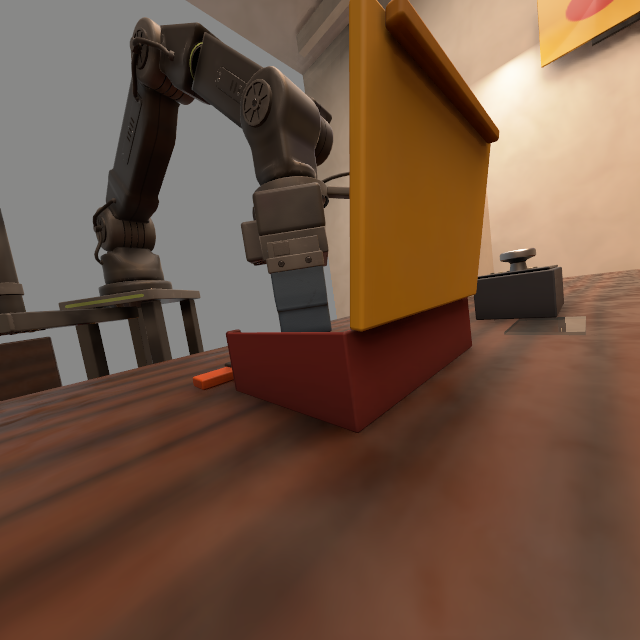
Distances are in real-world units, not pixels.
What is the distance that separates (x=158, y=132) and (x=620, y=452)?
616 mm

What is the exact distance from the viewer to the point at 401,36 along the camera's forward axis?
103 millimetres

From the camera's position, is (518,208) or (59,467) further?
(518,208)

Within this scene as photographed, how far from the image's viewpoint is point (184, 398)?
8.60 inches

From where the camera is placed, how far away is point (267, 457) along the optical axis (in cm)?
11.7

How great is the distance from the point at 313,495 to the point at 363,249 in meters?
0.095

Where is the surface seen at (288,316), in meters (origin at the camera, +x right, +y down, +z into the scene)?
(-0.024, -0.003, 0.196)

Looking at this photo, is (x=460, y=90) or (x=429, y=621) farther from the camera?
(x=460, y=90)

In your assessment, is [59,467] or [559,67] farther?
[559,67]

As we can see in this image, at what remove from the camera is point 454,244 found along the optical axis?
0.594 feet

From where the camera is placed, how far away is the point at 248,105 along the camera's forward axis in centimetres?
22.1

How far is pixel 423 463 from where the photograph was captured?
9.8 centimetres

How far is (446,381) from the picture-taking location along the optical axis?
0.567 ft

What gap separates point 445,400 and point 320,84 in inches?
189.09

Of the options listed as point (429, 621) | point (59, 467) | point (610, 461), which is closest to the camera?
point (429, 621)

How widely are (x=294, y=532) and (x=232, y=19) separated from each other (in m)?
4.612

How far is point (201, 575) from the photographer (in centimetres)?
6.8

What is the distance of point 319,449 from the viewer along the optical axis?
11.7cm

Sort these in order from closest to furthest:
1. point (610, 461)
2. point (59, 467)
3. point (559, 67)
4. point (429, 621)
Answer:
1. point (429, 621)
2. point (610, 461)
3. point (59, 467)
4. point (559, 67)

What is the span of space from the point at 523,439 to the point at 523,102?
3.250 metres

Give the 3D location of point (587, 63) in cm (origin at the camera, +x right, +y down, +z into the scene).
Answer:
(197.2, -189.1, 190.9)

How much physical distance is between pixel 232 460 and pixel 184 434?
0.169 ft

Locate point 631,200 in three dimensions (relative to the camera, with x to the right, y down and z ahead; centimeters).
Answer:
(224.9, -86.3, 186.9)
